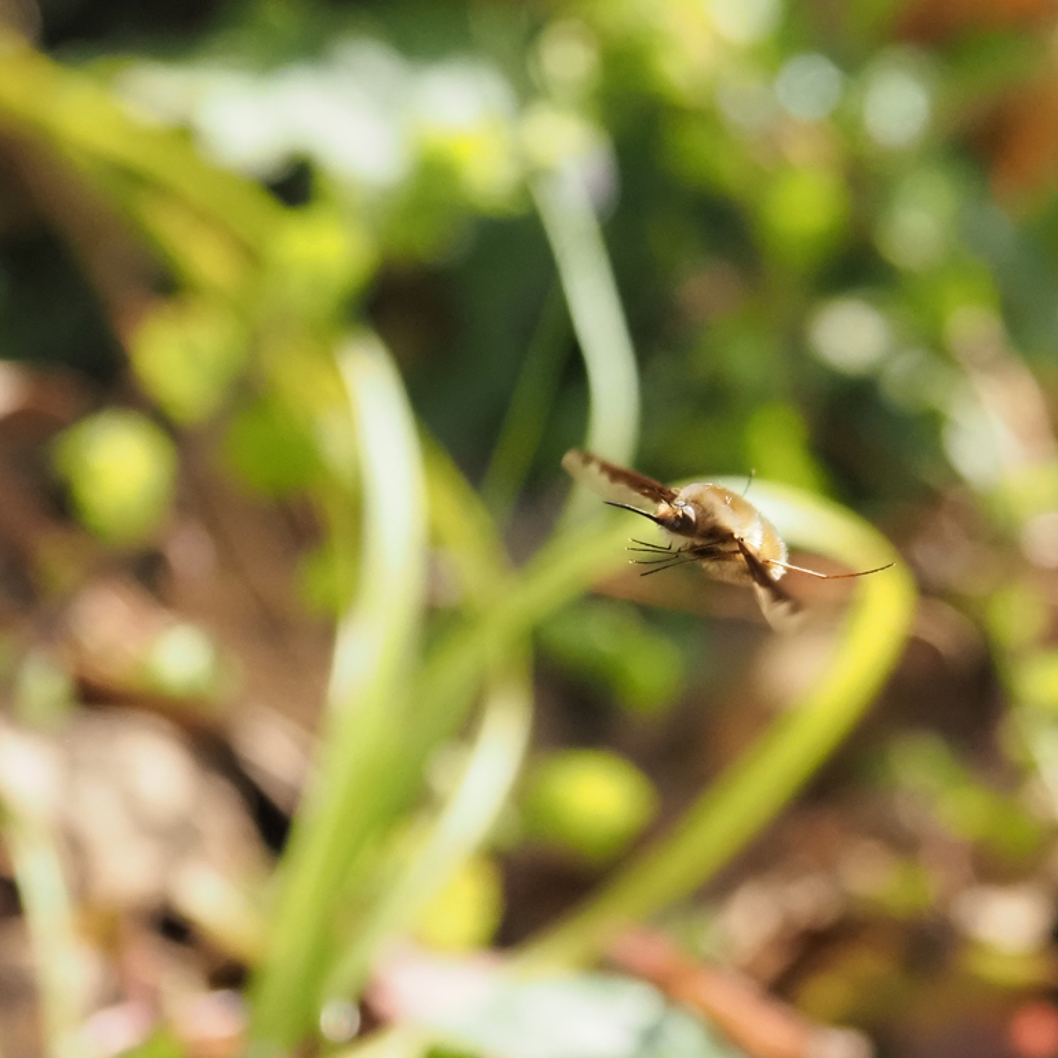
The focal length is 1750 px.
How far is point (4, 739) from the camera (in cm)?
13.7
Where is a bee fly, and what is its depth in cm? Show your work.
Position in the image: (704, 531)
Opposite edges: (564, 458), (863, 576)
Apparent span = sqrt((863 - 564)^2 + (576 - 458)^2) = 321 px
Real span: about 1.7 cm
Distance = focal length * real span / apparent span = 1750 * 1.7 / 321 = 9.3 cm
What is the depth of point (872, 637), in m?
0.133
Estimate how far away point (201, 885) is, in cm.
13.6
